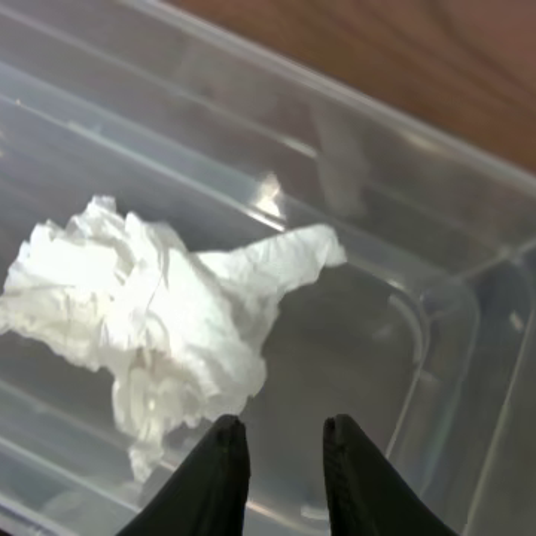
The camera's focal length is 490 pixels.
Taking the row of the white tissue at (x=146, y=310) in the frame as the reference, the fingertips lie below it.
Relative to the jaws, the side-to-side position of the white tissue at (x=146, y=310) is 5 centimetres left.
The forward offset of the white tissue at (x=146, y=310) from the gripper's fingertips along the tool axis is 8 centimetres.
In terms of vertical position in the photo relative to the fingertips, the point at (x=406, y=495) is further down.
